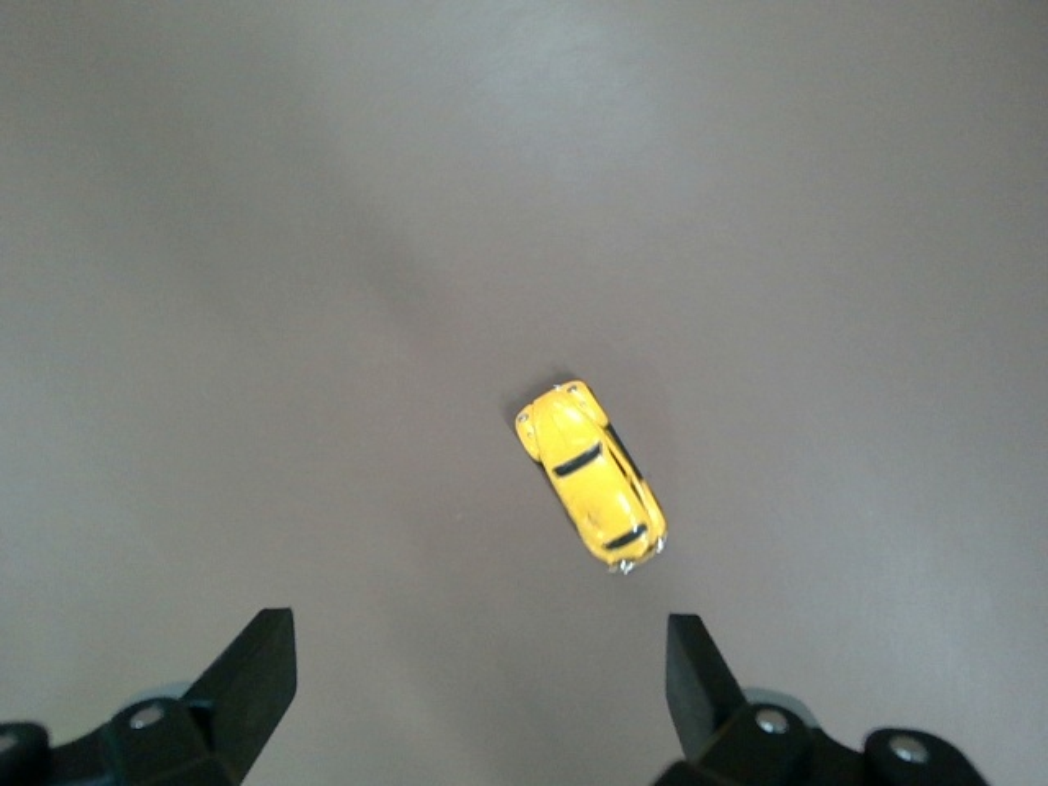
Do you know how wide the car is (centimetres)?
4.3 cm
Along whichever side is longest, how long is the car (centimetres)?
10.7 cm
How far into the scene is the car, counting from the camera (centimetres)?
32.5 cm
